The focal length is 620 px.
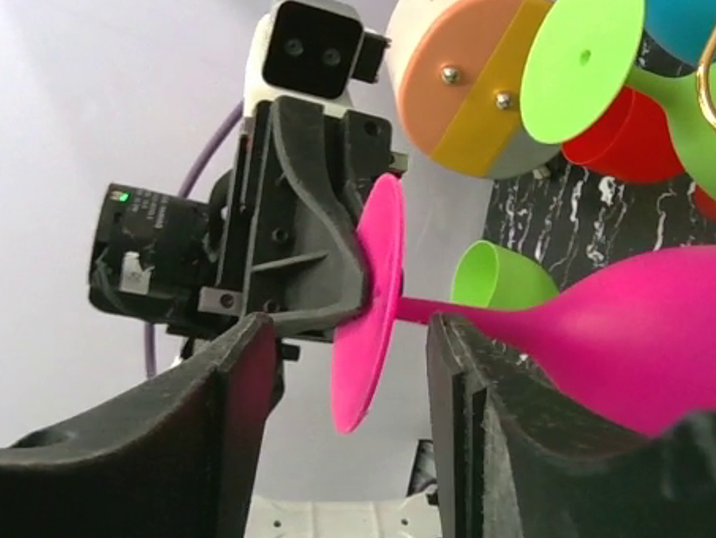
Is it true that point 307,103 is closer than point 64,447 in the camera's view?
No

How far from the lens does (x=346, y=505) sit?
0.59 metres

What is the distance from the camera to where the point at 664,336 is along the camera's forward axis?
17.0cm

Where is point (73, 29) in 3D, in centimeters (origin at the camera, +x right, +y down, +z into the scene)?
(-35.6, -30.0, 77.9)

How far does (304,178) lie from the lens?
23.7 centimetres

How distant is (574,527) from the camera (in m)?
0.06

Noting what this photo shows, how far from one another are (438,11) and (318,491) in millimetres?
654

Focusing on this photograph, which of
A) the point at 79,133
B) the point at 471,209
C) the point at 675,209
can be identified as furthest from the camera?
the point at 471,209

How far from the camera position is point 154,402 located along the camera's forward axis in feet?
0.29

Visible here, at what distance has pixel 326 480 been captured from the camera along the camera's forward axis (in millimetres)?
898

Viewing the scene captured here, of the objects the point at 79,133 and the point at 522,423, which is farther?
the point at 79,133

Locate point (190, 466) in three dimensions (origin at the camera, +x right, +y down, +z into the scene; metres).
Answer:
(-0.023, 0.027, 0.087)

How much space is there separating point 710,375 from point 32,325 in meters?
0.78

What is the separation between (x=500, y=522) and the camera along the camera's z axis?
8.1cm

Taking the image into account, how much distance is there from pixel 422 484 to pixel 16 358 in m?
0.57

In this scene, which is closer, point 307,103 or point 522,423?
point 522,423

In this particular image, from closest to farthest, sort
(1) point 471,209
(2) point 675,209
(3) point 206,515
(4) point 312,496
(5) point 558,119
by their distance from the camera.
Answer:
(3) point 206,515
(5) point 558,119
(2) point 675,209
(4) point 312,496
(1) point 471,209

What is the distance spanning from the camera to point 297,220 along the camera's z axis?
0.830 feet

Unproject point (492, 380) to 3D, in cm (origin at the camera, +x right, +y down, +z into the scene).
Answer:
(2.1, 1.8, 9.8)

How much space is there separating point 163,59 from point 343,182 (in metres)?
0.67

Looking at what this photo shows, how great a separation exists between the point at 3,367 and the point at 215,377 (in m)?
0.77

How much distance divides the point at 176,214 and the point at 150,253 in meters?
0.02

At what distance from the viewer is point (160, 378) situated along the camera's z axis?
100 millimetres
